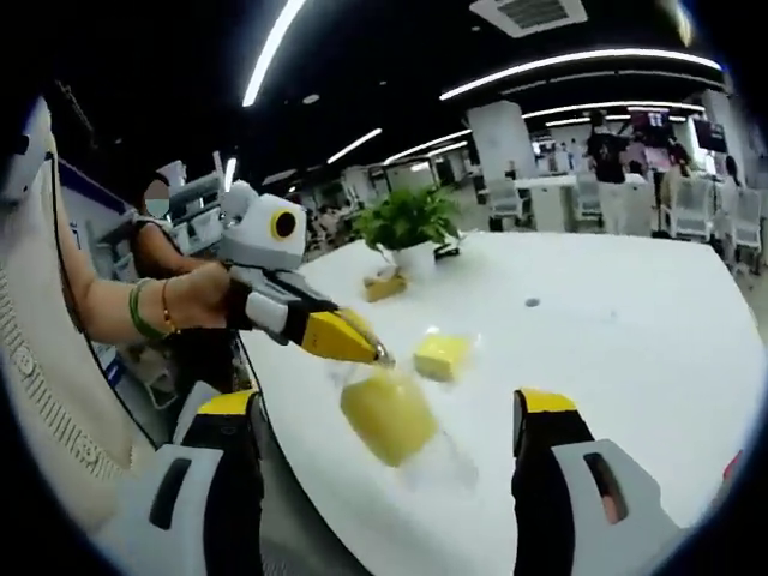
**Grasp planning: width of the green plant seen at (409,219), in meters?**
approximately 0.186 m

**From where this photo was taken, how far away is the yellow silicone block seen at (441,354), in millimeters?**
approximately 433 mm

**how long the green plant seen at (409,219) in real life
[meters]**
approximately 0.364 m

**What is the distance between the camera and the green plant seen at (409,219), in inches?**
approximately 31.2 in

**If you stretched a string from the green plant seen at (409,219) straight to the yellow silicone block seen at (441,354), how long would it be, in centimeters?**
approximately 49.1 cm

